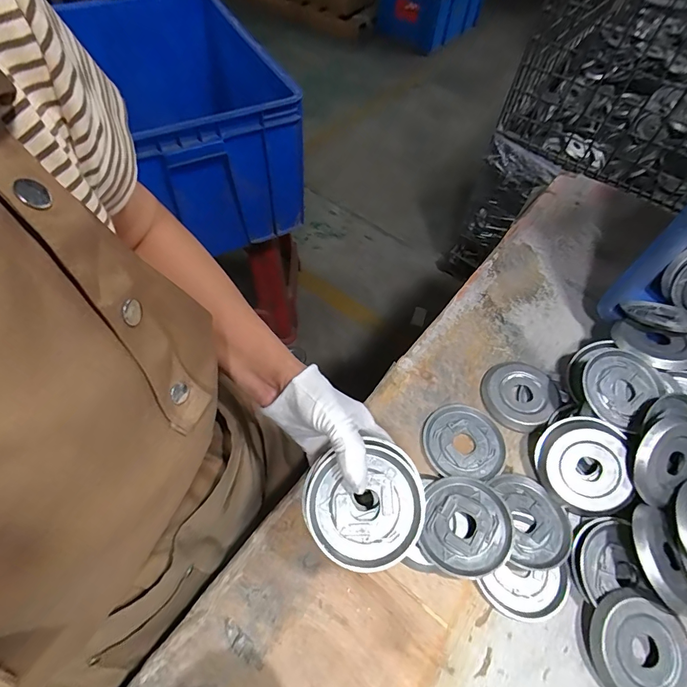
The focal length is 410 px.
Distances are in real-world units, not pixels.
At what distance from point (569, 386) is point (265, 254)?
78.6 cm

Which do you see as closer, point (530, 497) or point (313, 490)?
point (313, 490)

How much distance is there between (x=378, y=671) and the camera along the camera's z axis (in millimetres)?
327

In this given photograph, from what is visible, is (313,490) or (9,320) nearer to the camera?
(9,320)

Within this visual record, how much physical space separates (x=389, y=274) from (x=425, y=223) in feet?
1.019

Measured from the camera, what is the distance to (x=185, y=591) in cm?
35.9

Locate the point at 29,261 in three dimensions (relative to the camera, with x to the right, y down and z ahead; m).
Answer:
(-0.138, -0.036, 0.182)

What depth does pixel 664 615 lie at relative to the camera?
34.2 cm

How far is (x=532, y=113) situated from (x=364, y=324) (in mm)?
788

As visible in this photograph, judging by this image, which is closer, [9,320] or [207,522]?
[9,320]

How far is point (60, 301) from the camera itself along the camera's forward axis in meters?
0.193

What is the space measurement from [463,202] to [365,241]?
0.409 m

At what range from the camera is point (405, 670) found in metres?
0.328

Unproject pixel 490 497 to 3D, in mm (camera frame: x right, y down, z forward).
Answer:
(138, 145, 388)

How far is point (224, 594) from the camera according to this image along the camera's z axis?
0.353m

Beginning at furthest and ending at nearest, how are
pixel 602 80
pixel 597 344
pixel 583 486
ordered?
pixel 602 80, pixel 597 344, pixel 583 486

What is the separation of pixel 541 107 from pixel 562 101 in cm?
14.3

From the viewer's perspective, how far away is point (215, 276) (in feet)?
1.303

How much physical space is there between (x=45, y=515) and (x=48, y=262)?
0.114 meters

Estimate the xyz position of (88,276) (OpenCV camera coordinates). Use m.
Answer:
(-0.124, -0.033, 0.201)

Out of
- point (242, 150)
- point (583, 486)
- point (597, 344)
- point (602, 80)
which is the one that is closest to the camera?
point (583, 486)

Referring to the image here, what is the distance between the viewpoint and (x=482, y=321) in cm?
52.8

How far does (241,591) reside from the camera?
35.4 cm
